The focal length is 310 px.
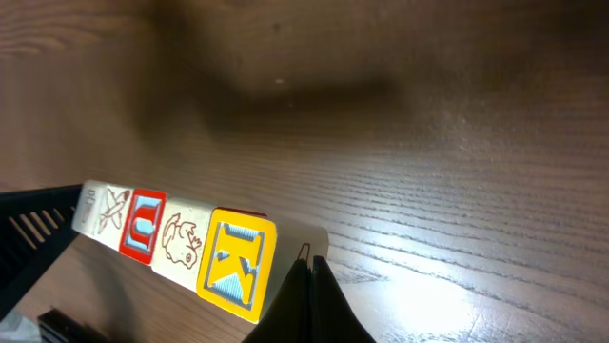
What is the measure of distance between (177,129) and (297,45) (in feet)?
0.44

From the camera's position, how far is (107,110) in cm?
32.0

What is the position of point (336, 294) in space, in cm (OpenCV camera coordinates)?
(0.8, 2.8, 6.9)

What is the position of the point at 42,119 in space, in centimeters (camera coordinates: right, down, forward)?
(-33.9, -6.6, 39.9)

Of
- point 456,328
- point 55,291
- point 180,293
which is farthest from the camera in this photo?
point 55,291

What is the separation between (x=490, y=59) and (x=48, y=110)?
47.7cm

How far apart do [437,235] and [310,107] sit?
0.358 feet

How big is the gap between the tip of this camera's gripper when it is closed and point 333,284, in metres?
0.02

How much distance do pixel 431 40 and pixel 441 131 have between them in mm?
48

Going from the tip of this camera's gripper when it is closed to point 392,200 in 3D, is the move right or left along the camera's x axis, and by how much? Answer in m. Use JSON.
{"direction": "right", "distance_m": 0.054}

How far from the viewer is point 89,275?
0.41m

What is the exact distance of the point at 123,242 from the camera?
0.14 meters

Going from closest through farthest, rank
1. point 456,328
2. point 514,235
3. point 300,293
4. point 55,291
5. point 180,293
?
point 300,293 → point 514,235 → point 456,328 → point 180,293 → point 55,291

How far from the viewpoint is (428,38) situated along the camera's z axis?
16.0 cm

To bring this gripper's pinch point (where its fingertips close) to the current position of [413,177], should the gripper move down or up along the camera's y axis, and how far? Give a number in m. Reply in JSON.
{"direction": "up", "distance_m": 0.031}

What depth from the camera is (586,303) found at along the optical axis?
146mm

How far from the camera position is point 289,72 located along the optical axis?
8.05 inches

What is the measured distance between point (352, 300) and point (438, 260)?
0.07 meters

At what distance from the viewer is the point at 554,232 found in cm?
14.7

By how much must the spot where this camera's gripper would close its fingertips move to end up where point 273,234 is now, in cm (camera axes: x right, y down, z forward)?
(-0.9, -1.5, 0.2)

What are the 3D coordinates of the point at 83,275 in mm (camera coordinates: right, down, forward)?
(-299, 144, 418)

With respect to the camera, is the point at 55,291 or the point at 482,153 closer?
the point at 482,153

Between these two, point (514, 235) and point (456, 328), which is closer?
point (514, 235)

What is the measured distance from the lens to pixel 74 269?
0.43m

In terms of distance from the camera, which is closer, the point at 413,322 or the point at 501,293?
the point at 501,293

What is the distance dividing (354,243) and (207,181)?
0.13 m

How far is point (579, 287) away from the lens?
14.6cm
